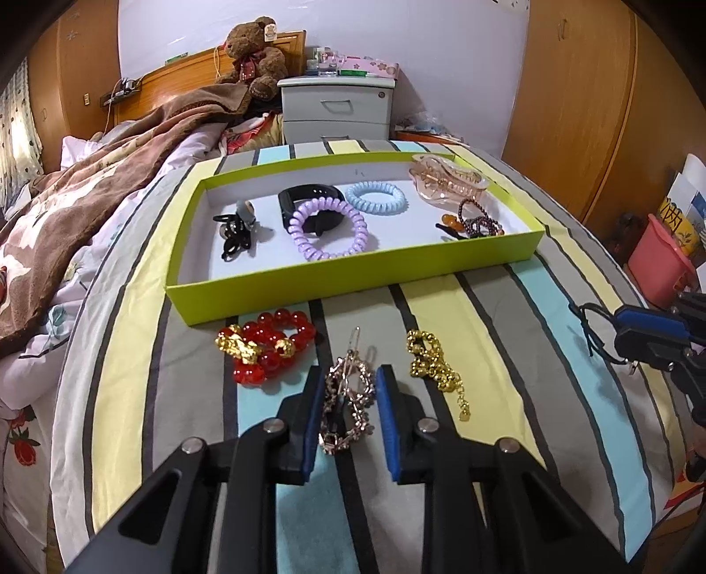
What is the distance between the camera and pixel <249, 85>?
[A] 43 inches
[B] 31 inches
-> [B]
When you look at this picture and think about how far things are from the camera, which would you say is nearer, pixel <559, 442> or pixel <223, 251>?
[A] pixel <559, 442>
[B] pixel <223, 251>
-> [A]
Can you tell me which is farther away, pixel <215, 122> or pixel <139, 337>?
[A] pixel <139, 337>
[B] pixel <215, 122>
-> [B]
hey which is further back, pixel <498, 413> or pixel <493, 142>
[A] pixel <498, 413>
[B] pixel <493, 142>
-> [B]
What distance separates pixel <493, 142> from pixel <559, 442>?
[A] 100 inches
[B] 60 inches
-> [B]
